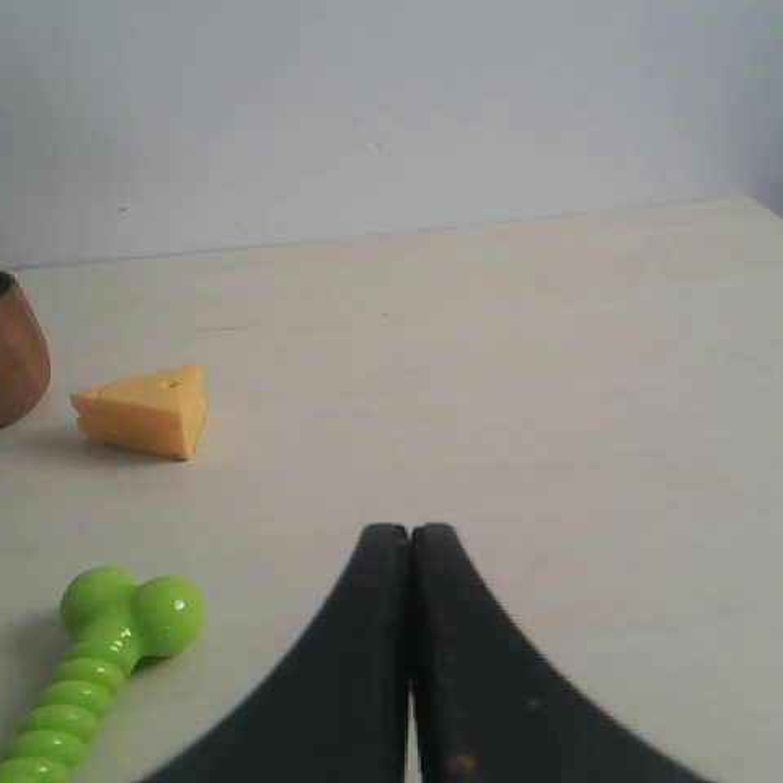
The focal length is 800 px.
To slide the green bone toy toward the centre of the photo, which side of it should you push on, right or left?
left

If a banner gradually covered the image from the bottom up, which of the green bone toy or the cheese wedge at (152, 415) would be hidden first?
the green bone toy

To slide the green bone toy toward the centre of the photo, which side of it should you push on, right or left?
left

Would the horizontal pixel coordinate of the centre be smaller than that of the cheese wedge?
no

